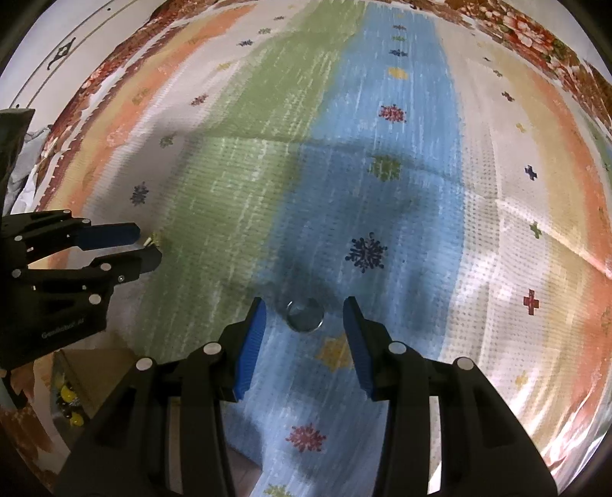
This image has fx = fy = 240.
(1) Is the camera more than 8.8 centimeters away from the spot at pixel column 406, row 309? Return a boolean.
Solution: true
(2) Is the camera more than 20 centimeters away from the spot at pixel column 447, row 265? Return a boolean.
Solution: false
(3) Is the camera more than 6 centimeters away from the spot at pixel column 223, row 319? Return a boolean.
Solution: true
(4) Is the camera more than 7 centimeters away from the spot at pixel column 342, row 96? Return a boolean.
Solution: true
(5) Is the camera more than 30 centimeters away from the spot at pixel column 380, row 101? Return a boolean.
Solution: false
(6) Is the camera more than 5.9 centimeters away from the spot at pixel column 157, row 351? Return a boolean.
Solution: true
